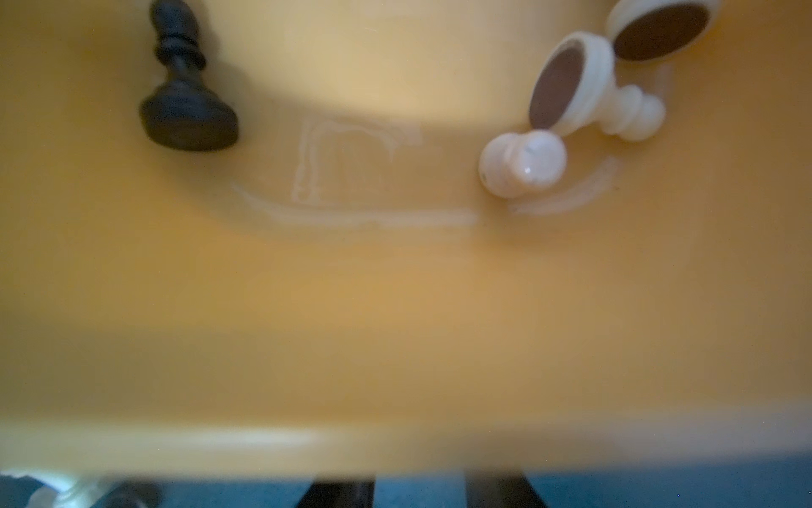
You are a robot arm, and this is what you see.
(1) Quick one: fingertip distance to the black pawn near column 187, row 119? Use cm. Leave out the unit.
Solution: 10.0
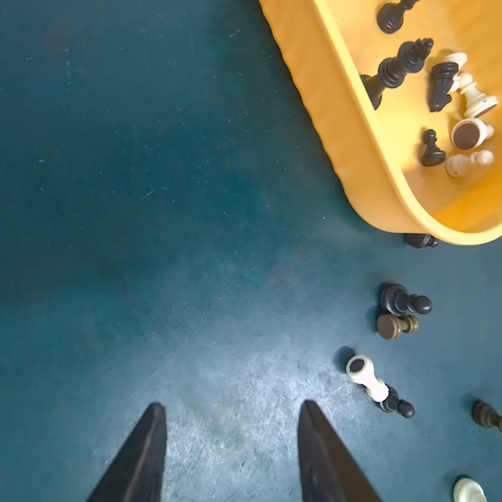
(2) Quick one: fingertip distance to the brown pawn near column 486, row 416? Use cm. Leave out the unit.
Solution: 24.0
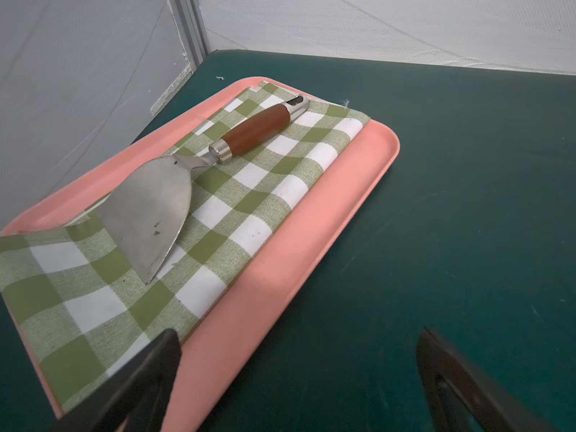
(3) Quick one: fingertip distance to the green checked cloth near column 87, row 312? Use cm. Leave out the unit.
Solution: 13.5
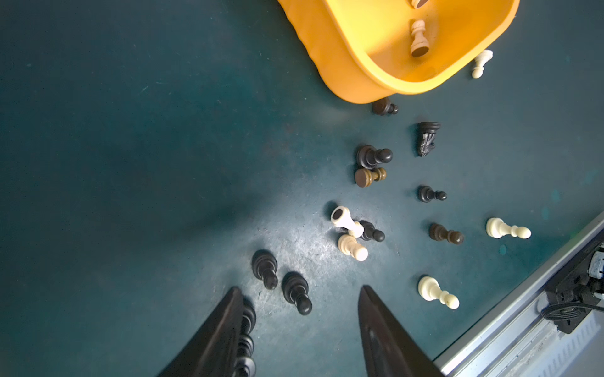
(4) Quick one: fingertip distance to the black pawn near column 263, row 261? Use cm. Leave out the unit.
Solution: 7.0
